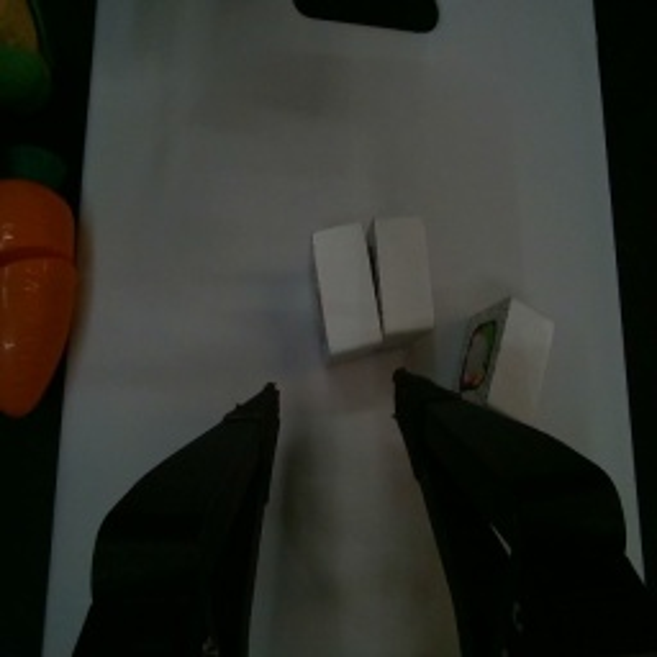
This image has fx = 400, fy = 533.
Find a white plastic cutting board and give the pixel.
<180, 232>
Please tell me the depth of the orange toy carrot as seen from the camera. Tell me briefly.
Its depth is about 15.2 centimetres.
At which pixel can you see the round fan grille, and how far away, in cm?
I can't tell, because I don't see any round fan grille.
